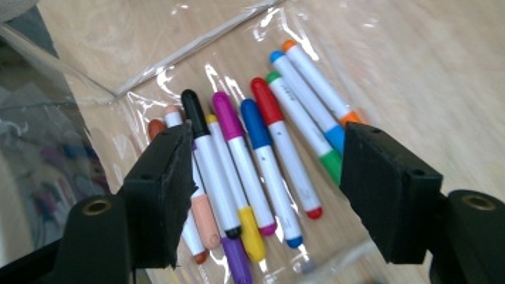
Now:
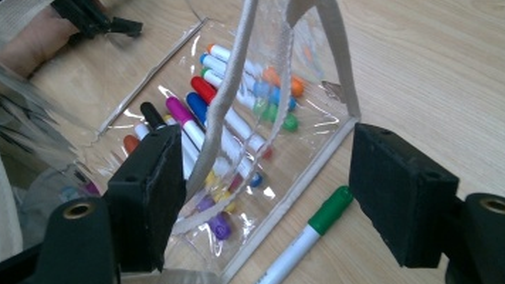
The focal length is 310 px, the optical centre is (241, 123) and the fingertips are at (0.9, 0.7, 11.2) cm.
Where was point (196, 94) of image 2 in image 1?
[254, 103]
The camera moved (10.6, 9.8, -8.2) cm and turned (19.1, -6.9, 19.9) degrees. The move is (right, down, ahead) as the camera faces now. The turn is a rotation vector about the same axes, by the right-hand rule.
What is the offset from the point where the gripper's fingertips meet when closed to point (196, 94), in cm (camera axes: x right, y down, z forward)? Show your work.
Same point in image 1: (254, 103)
Lens distortion: small
Without the rotation = (254, 103) rotated by (-19.1, 6.9, -19.9) degrees = (303, 197)
Shift in x = 303 - 196 = 107 px
Pixels from centre = 303 - 241 = 62 px
Depth = (focal length * move right - pixels from centre * move ahead) / shift = (310 * 10.6 - 62 * (-8.2)) / 107 = (3286 - (-508.4)) / 107 = 3794.4 / 107 = 35.5 cm
Right of the camera = (x - centre x) * depth / focal length = (196 - 241) * 35.5 / 310 = -5.2 cm
Down from the camera = (y - centre y) * depth / focal length = (94 - 123) * 35.5 / 310 = -3.3 cm
Offset = (right, down, depth) - fingertips = (-5.2, -3.3, 35.5) - (0.9, 0.7, 11.2) = (-6.1, -4.0, 24.3) cm
Between the fingers? no
